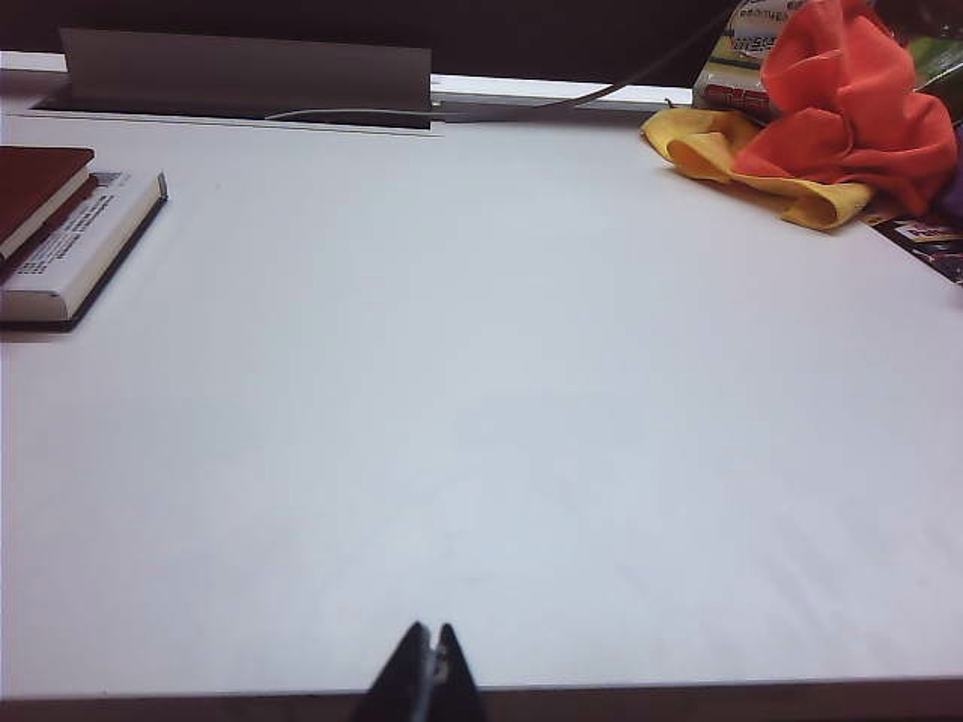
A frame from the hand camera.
[INFO] approach-axis distance from fingertips to the red book at (33, 181): 12.6 inches
[INFO] the red book at (33, 181) lateral displacement from the gripper axis: Left by 10.2 inches
